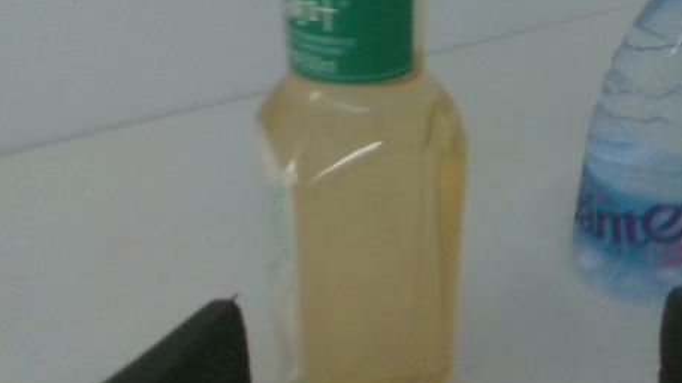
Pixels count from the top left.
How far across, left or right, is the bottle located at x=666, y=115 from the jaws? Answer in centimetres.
9.5 right
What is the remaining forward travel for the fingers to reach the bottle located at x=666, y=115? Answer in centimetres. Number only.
17.2
